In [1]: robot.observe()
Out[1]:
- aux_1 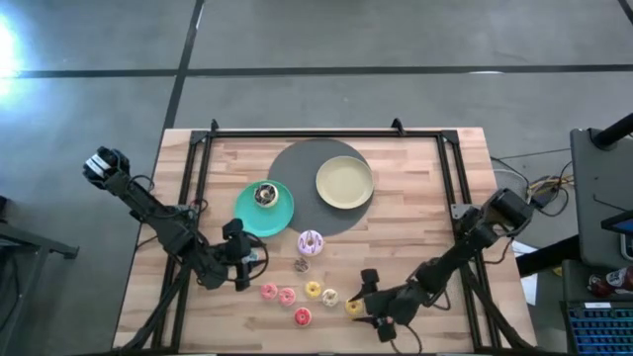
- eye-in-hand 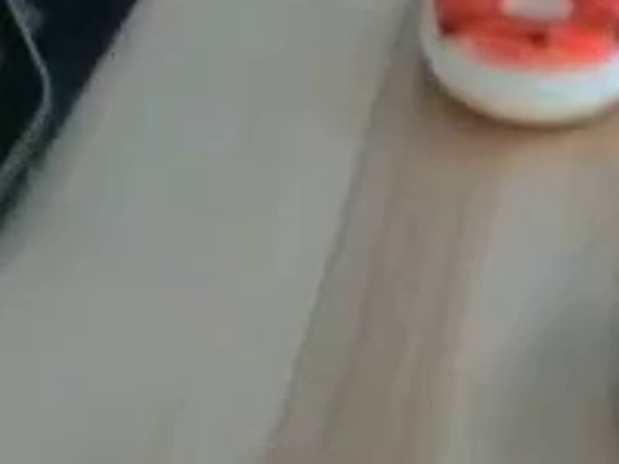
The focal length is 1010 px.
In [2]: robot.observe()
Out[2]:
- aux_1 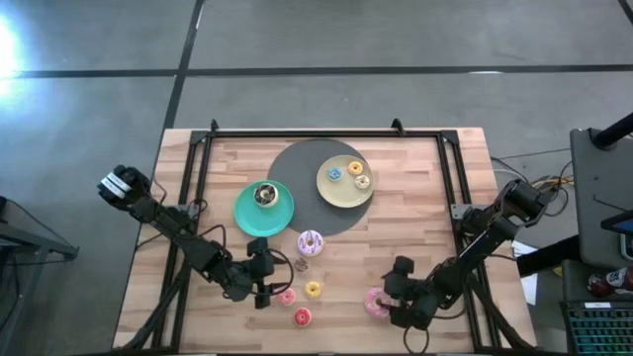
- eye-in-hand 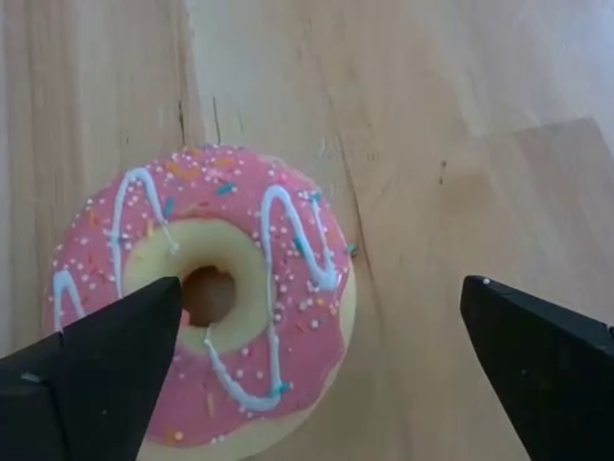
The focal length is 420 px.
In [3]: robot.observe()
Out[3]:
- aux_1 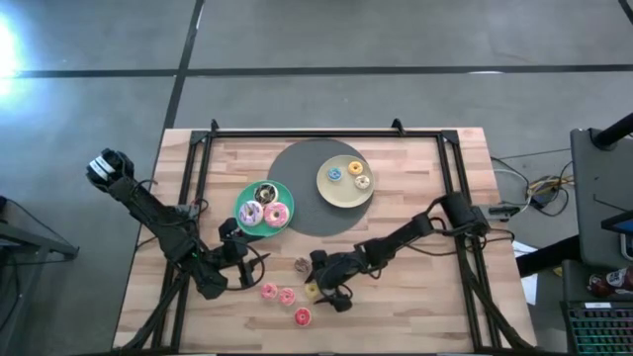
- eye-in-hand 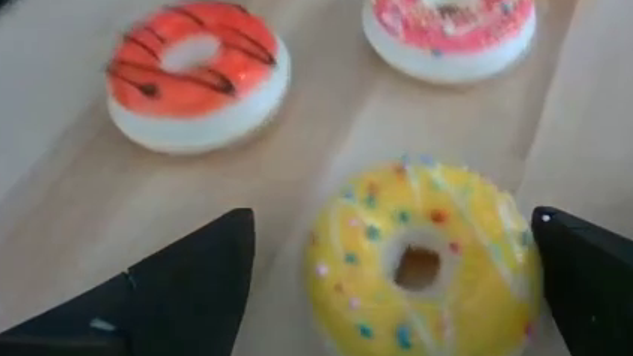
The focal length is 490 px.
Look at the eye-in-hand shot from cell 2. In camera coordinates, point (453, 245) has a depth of 5 inches.
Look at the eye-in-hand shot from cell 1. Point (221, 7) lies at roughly 10 inches from the camera.
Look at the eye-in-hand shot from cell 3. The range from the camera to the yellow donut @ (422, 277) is 4 inches.
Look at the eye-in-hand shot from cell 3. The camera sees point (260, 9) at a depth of 6 inches.
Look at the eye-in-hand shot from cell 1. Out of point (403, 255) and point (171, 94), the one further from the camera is point (171, 94).
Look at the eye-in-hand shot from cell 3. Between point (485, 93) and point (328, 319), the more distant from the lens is point (485, 93).
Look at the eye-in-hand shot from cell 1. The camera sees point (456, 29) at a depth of 9 inches.
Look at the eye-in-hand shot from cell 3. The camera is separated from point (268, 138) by 5 inches.
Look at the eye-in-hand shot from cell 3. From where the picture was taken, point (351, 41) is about 6 inches away.
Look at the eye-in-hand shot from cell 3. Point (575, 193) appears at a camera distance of 4 inches.
